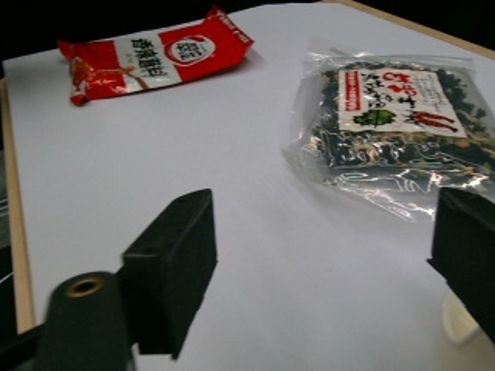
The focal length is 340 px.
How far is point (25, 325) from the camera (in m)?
0.186
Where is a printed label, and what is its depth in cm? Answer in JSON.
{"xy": [392, 99], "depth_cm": 30.1}
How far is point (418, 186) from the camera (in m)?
0.230
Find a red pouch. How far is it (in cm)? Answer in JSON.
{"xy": [121, 65], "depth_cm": 38.9}
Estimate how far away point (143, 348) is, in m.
0.069
